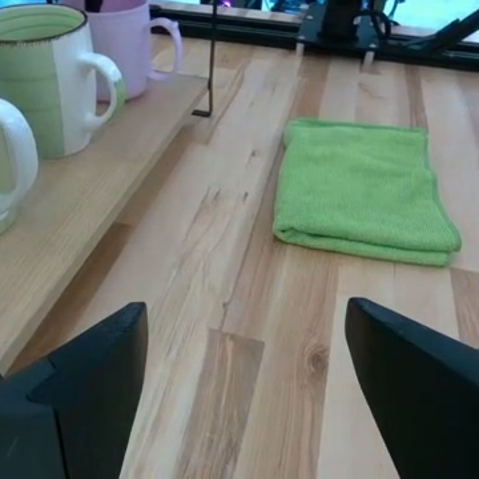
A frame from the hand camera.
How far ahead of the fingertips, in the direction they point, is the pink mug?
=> About 343 mm
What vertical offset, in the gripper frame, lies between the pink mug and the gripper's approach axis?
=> 110 mm up
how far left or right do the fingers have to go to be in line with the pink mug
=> 87 mm left
